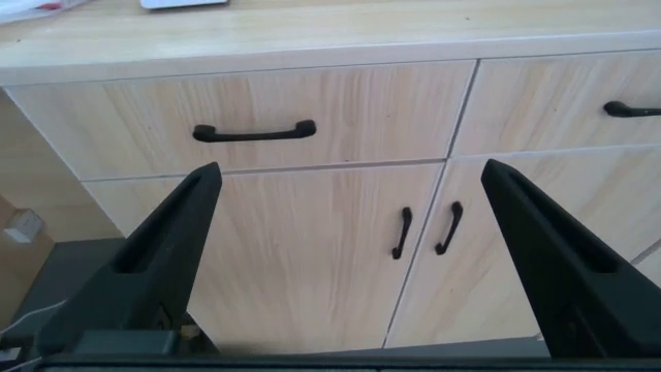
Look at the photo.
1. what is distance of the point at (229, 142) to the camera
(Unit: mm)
397 mm
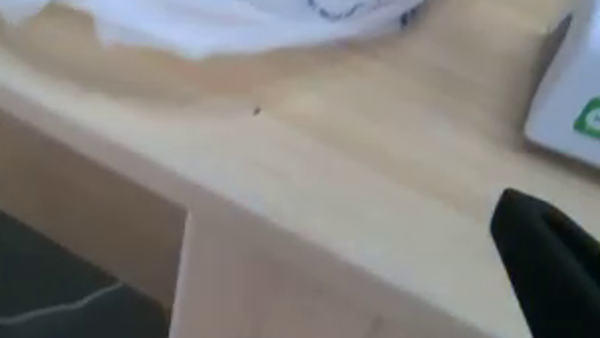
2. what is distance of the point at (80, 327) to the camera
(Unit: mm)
1169 mm
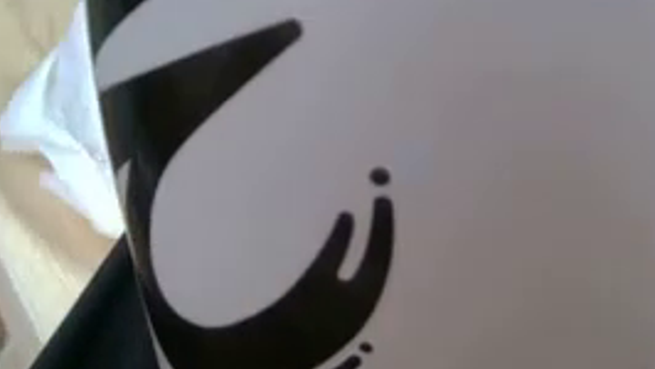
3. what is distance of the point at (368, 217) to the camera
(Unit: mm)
61 mm
